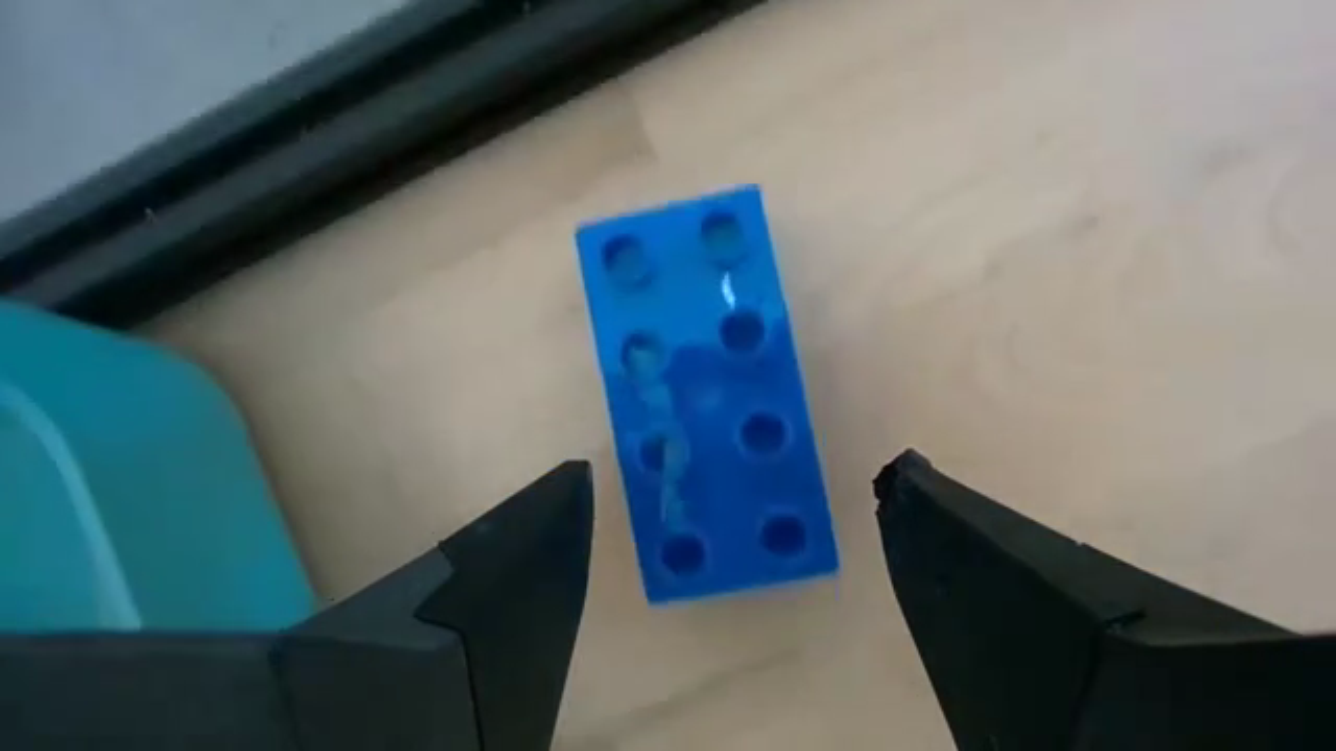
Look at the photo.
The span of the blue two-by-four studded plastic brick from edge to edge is 3 centimeters.
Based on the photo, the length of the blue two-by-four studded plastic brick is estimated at 6 centimeters.
